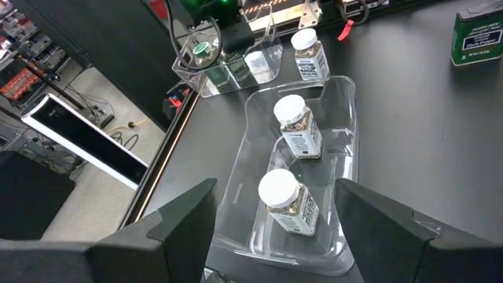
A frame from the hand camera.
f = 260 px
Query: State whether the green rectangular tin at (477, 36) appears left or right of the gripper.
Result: right
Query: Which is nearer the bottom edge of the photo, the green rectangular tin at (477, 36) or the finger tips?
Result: the finger tips
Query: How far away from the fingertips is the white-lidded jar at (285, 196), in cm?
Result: 17.5 cm
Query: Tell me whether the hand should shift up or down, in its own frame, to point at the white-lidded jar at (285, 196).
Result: down
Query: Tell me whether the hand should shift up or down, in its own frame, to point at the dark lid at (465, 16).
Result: up
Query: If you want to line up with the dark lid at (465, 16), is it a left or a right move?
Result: right
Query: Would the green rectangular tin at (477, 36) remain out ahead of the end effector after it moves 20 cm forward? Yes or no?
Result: yes
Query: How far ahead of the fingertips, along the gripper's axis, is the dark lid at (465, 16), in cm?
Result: 29.4 cm
